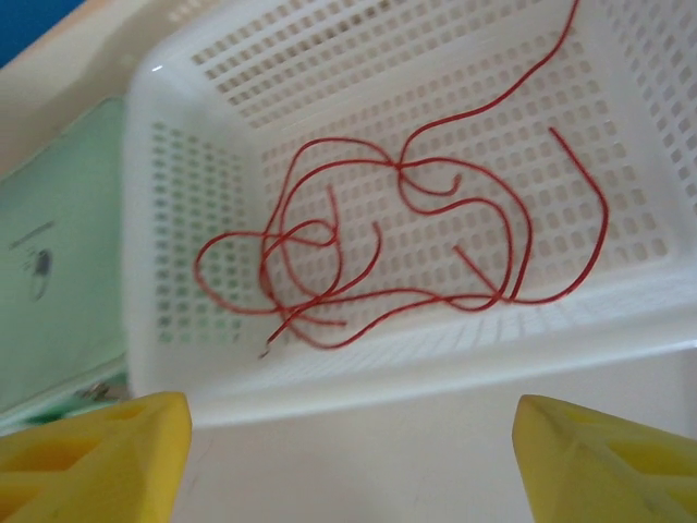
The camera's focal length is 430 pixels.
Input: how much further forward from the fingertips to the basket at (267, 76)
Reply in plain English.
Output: The fingertips would draw level with the basket at (267, 76) after a forward move of 0.287 meters.
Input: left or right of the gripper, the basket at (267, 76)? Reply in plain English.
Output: With respect to the fingers, the basket at (267, 76) is located on the left.
